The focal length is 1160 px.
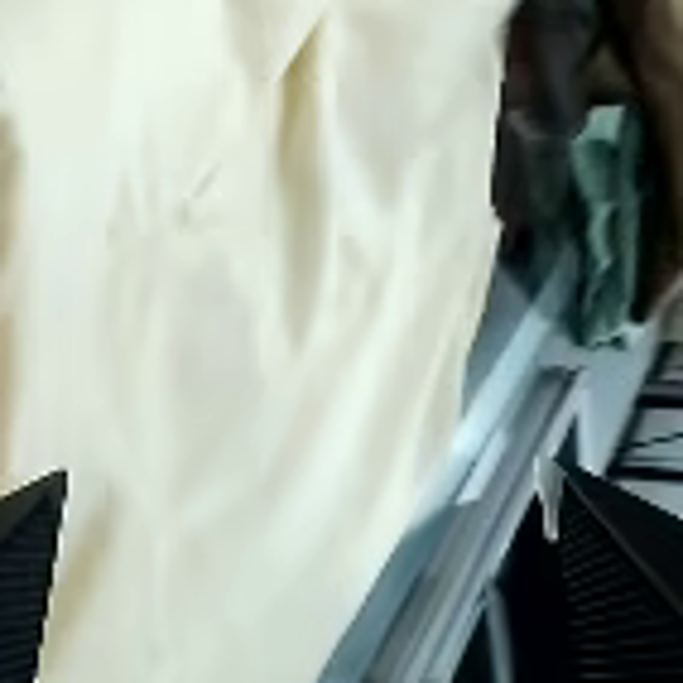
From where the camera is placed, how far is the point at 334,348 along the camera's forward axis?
0.53 meters

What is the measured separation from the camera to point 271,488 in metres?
0.49

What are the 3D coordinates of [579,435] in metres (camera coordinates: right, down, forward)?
(0.190, 0.075, 0.932)

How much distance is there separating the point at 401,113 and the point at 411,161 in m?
0.03

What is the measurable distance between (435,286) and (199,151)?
0.801 feet

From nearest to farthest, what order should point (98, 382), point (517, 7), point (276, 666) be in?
1. point (98, 382)
2. point (276, 666)
3. point (517, 7)

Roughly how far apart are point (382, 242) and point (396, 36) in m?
0.10

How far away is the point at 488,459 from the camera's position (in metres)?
0.78

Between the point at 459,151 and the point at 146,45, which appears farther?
the point at 459,151

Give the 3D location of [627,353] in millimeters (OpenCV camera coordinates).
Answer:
(267, 11, 1089)

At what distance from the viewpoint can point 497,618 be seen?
2.496 ft

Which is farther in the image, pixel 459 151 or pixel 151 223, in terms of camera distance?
pixel 459 151

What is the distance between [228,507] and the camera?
463mm

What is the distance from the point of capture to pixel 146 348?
0.40 m

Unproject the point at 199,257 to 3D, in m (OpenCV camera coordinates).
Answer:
(-0.053, -0.031, 0.427)

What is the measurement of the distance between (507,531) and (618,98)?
33.2cm

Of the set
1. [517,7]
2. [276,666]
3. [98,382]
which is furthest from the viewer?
[517,7]

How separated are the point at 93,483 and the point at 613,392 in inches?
30.27

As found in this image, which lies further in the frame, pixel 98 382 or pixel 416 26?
pixel 416 26

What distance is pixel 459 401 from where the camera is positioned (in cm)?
69.3

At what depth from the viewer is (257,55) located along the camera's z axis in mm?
444

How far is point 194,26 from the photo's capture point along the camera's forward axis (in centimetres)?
40.5

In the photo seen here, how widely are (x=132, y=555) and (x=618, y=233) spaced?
61.1 centimetres
